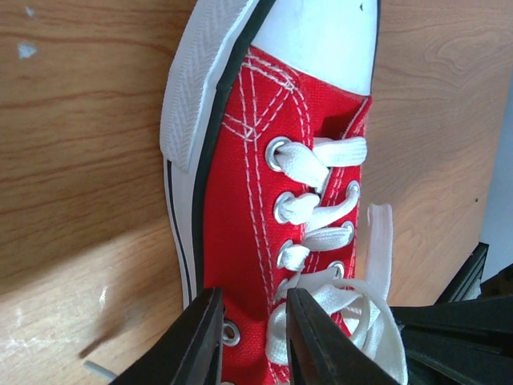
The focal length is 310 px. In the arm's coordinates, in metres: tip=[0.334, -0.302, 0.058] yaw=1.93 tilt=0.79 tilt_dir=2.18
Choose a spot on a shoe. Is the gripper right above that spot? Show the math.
Shoe: at (268, 102)
Where the gripper would land: (255, 307)
Error right in the picture ≈ 0.006 m
Error up in the picture ≈ 0.060 m
Picture right, in the arm's axes = (cos(yaw), sin(yaw)) = (cos(1.93), sin(1.93)) = (-0.352, 0.936)
Picture up, in the arm's axes = (-sin(yaw), cos(yaw)) = (-0.936, -0.352)
Move = error right × picture right + error up × picture up = 0.006 × (-0.352, 0.936) + 0.060 × (-0.936, -0.352) = (-0.058, -0.016) m
Goal = tip + move = (0.334, -0.302) + (-0.058, -0.016) = (0.276, -0.318) m
Length of the move = √((-0.058)² + (-0.016)²) = 0.060 m
Lined up (within 0.02 m)? 0.060 ≥ 0.02, so no
